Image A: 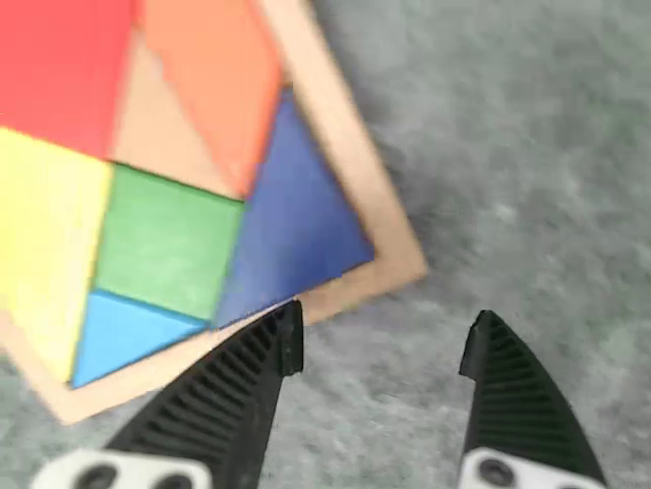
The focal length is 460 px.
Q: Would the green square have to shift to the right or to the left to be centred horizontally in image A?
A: right
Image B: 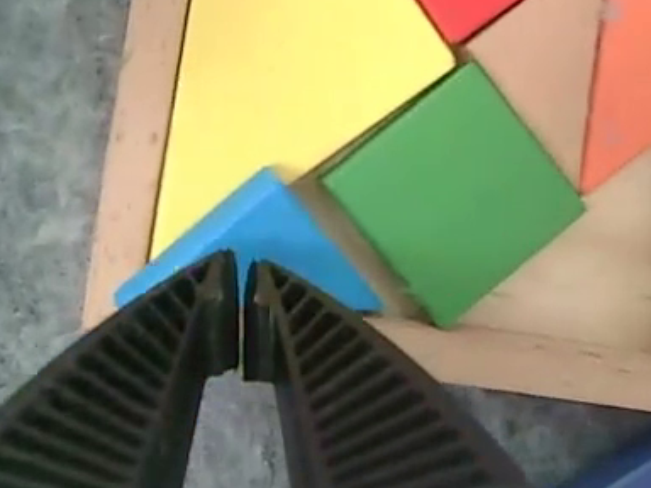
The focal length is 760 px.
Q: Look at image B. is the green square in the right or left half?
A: right
